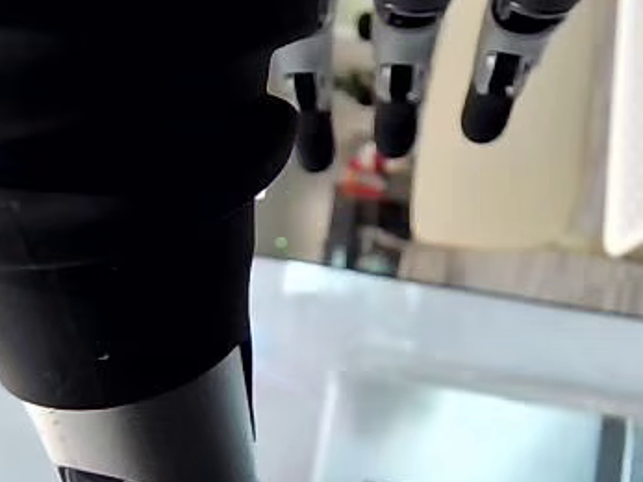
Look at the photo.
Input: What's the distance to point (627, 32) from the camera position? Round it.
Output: 59cm
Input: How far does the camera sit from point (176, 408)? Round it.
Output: 6cm
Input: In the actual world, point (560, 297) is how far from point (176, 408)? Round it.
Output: 79cm
